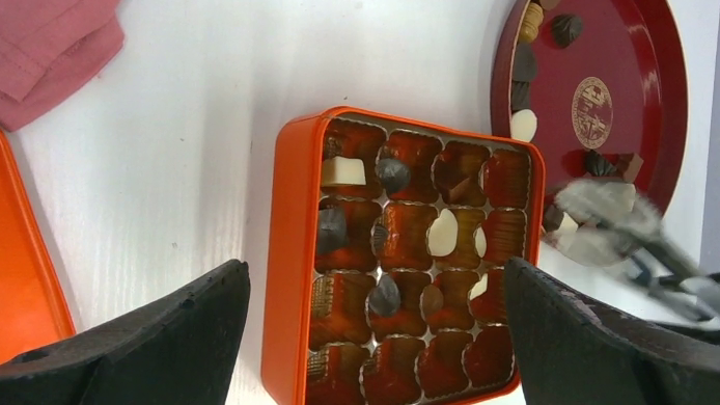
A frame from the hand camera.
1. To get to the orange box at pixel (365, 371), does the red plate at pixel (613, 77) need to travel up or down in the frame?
down
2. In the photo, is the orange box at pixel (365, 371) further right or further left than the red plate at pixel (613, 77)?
left
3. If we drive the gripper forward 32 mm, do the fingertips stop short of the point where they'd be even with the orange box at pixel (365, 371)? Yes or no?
no
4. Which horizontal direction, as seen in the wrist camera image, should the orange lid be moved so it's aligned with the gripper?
right
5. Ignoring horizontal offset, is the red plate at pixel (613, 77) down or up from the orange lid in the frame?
up
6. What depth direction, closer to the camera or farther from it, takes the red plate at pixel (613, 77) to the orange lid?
closer
